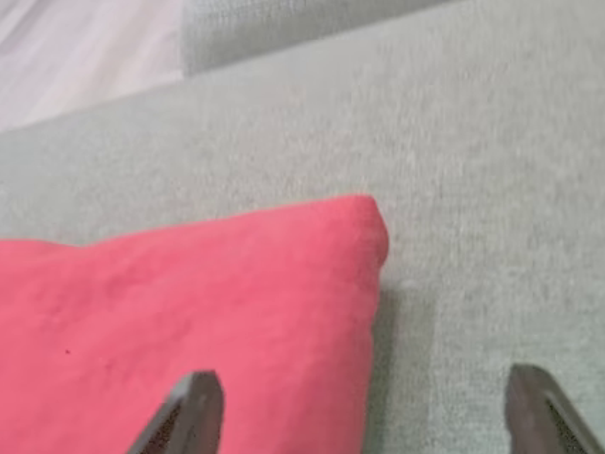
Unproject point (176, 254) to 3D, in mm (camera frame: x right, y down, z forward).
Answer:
(-30, 7, 171)

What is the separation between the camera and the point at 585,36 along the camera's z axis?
0.253 m

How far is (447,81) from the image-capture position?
10.33 inches

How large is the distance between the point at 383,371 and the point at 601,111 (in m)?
0.109

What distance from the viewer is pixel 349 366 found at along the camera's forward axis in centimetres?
14.8

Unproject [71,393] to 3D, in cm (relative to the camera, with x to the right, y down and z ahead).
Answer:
(-4.8, 3.5, 14.5)

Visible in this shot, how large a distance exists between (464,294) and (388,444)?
0.151 ft

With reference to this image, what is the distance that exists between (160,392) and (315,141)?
13.9cm

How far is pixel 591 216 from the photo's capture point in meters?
0.182

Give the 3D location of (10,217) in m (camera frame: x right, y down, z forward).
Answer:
(-0.124, -0.003, 0.309)

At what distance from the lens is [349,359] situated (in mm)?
148

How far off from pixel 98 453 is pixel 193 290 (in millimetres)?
42

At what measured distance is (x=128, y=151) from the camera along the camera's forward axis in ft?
1.036

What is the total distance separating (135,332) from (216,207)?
0.332 feet

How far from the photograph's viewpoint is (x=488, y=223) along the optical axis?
0.636ft

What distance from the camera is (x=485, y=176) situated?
0.210m

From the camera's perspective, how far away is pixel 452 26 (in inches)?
11.81

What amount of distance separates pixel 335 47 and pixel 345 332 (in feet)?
0.678
